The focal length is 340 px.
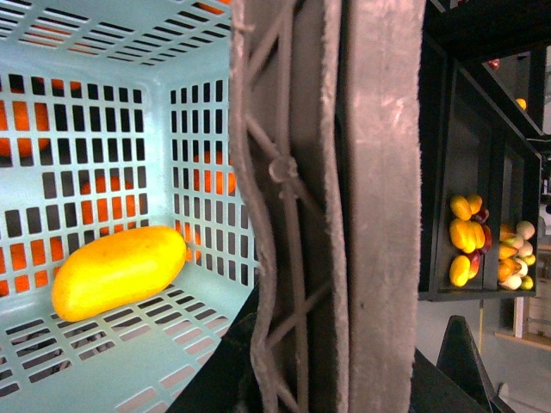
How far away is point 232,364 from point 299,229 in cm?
3.2

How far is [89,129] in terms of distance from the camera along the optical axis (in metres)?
0.289

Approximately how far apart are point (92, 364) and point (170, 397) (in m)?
0.064

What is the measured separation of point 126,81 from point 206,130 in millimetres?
81

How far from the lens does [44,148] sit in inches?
10.60

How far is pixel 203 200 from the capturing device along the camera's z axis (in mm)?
322

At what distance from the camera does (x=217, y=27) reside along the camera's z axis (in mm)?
226

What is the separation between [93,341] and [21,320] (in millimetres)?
67

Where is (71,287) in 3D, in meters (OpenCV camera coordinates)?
(-0.155, 0.058, 0.260)

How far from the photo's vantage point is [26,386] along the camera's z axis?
21.7 cm

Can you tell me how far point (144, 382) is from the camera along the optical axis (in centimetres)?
22.8

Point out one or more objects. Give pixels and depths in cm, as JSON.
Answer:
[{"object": "mango", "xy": [119, 271], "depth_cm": 27.7}]

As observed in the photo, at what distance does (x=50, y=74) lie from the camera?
0.858 ft

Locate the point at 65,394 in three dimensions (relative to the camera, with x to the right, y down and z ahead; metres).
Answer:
(-0.132, 0.115, 0.213)

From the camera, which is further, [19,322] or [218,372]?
[19,322]

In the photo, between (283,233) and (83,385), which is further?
(83,385)

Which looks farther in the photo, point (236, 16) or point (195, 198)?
point (195, 198)

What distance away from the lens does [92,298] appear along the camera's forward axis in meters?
0.266
